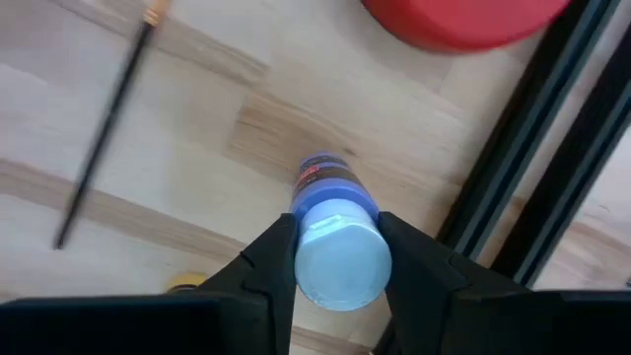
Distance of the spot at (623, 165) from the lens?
The depth is 22.8 centimeters.
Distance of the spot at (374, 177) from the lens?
The depth is 19.9 centimeters.
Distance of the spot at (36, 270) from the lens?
The depth is 17.6 centimeters.
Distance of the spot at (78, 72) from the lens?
The depth is 15.9 centimeters.
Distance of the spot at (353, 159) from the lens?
The depth is 19.4 centimeters.
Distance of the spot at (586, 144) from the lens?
The depth is 20.4 centimeters.
